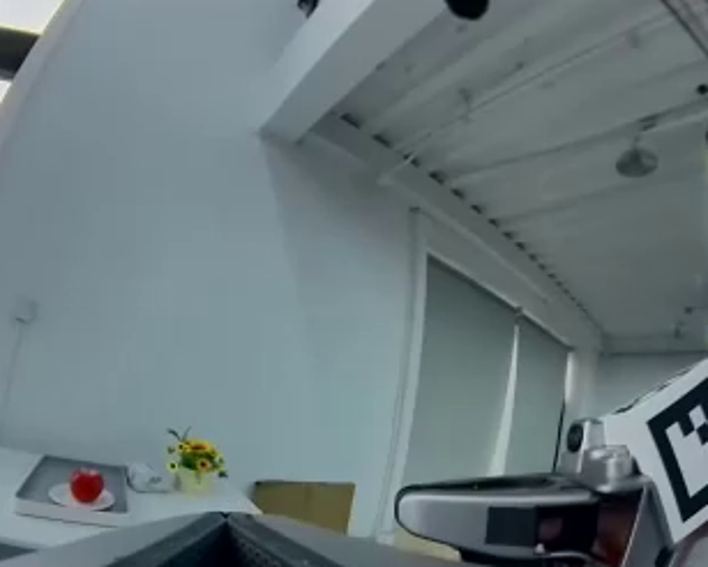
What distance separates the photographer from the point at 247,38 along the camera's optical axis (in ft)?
5.872

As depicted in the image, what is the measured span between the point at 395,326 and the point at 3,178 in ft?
6.642

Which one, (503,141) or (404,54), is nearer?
(404,54)

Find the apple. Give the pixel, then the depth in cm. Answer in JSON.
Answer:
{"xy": [88, 489], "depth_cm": 50.6}

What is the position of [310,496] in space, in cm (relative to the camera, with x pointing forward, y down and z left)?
(145.0, 98.8, 14.7)

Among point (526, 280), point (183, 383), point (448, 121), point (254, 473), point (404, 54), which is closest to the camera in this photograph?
point (183, 383)

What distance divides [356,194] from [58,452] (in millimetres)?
1920

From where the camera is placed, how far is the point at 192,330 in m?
1.256

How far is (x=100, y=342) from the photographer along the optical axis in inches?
39.47

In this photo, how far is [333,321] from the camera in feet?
5.734

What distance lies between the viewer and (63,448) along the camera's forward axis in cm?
82.3

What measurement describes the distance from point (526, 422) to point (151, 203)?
3.842 metres

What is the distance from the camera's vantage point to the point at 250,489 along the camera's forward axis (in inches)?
50.46

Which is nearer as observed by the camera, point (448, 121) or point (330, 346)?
point (330, 346)

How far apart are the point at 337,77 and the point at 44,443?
185.1 centimetres

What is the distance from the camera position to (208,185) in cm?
143.4

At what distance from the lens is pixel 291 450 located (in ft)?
4.778

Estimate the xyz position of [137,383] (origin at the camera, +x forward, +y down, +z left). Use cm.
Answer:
(106.3, 36.1, 77.8)
